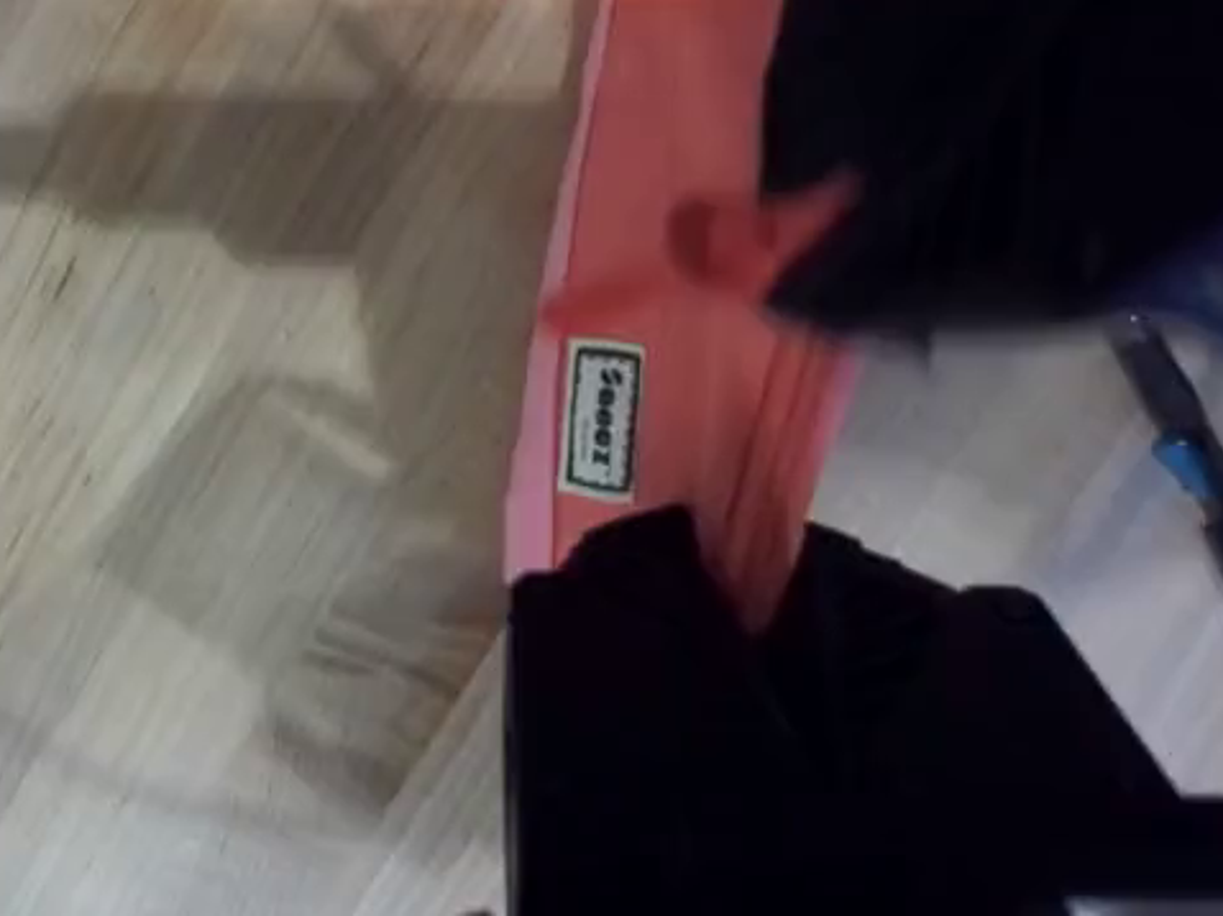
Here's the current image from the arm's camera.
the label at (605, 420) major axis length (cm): 3.4
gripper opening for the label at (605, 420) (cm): 1.7
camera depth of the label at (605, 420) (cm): 19.7
